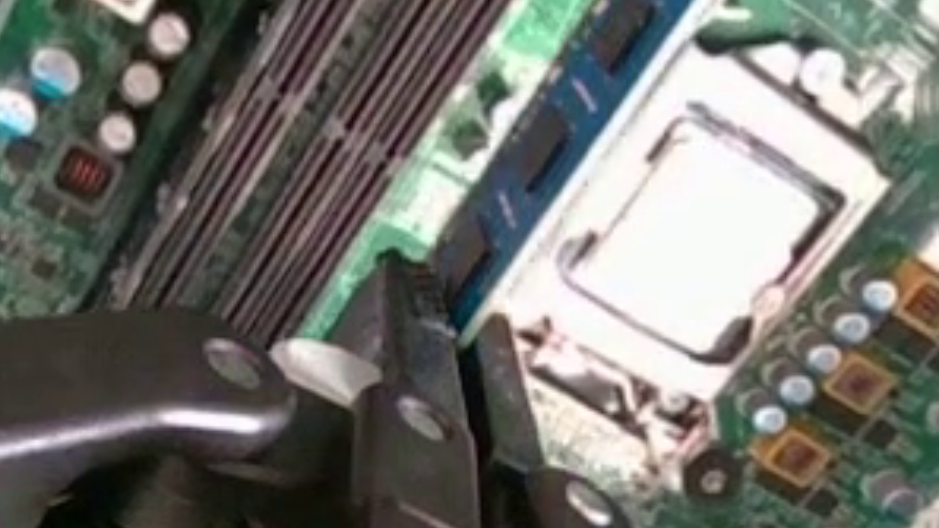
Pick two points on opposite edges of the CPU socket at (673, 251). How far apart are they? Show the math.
Actual size ≈ 5.6 cm
Edge pixels: (589, 359), (796, 96)
Size in the image = √((796 − 589)² + (359 − 96)²) = 335 px
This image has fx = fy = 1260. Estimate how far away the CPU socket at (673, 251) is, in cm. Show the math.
Depth = focal length × actual size / size in the image = 1260 × 5.6 / 335 = 21.1 cm
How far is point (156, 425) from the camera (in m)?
0.105
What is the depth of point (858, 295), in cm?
22.6
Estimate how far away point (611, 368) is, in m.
0.230
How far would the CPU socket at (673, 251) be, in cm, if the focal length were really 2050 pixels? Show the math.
Depth = focal length × actual size / size in the image = 2050 × 5.6 / 335 = 34.3 cm
